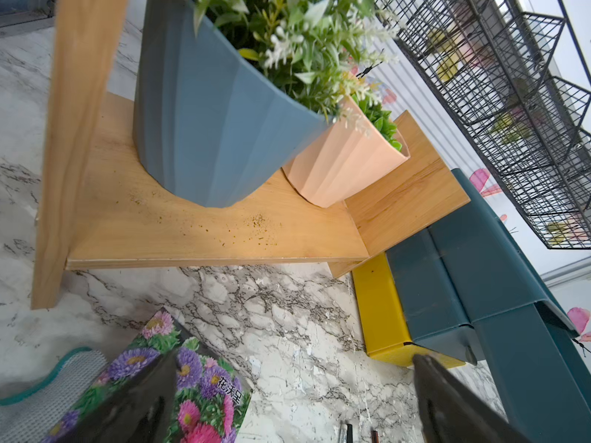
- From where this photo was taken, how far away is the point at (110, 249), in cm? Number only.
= 15.2
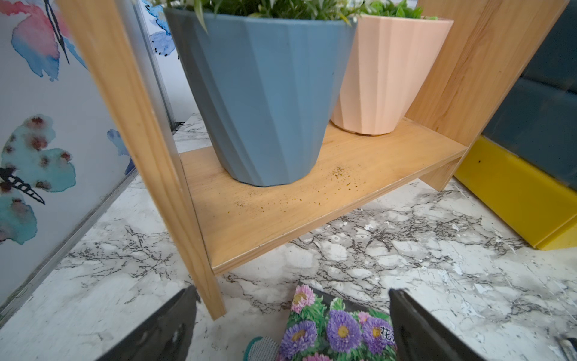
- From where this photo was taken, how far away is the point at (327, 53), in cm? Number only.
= 12.4
